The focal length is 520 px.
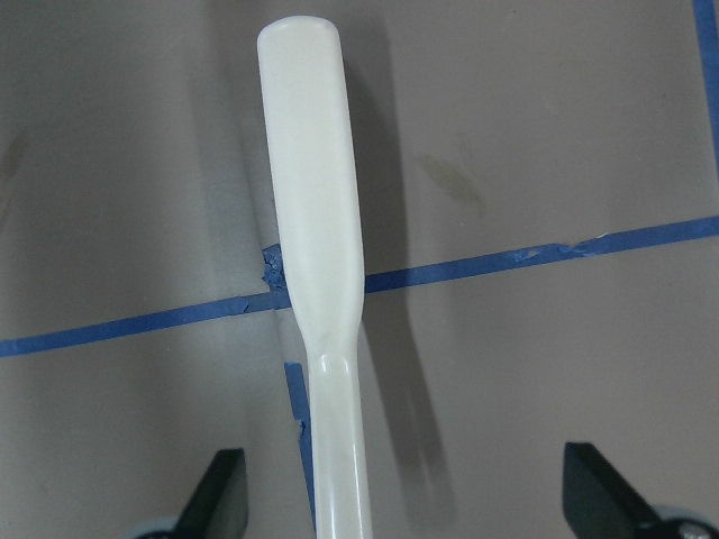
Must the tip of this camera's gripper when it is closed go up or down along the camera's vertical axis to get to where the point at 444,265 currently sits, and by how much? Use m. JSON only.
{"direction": "up", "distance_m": 0.061}

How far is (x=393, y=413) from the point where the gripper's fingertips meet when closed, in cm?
12.9

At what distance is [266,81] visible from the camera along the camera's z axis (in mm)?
233

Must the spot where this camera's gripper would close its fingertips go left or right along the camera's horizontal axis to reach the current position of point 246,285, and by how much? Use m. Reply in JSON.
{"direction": "left", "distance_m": 0.076}

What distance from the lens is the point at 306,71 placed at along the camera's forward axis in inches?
9.02

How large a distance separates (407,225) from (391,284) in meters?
0.033

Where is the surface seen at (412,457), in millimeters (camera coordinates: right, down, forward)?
(29, 103, 288)

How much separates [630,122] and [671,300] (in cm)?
9.3

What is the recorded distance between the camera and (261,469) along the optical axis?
29.8 centimetres

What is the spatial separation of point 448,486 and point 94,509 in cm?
20.9

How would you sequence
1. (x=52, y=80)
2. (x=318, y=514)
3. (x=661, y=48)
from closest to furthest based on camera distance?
(x=318, y=514), (x=661, y=48), (x=52, y=80)

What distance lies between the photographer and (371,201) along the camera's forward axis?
28.0 centimetres

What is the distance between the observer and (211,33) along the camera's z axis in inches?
11.06

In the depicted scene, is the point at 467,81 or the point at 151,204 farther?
the point at 151,204

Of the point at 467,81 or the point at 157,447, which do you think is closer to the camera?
the point at 467,81

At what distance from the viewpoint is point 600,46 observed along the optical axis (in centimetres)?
26.1

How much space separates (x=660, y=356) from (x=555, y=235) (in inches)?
3.27

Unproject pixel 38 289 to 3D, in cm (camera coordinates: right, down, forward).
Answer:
(-18.8, 1.1, 30.4)

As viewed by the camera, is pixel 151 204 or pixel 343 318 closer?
pixel 343 318

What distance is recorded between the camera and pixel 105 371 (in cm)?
30.3

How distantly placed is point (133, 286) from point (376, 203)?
0.147 metres

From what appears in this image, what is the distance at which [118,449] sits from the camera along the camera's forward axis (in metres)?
0.306

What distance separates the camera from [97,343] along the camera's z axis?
0.303 m

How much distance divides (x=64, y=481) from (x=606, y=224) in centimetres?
34.1

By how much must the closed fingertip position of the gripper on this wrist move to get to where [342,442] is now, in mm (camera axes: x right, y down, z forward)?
(-20, 17, 65)

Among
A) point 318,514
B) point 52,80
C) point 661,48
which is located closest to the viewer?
point 318,514

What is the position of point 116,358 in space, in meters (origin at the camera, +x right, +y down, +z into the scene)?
(-0.142, 0.051, 0.302)
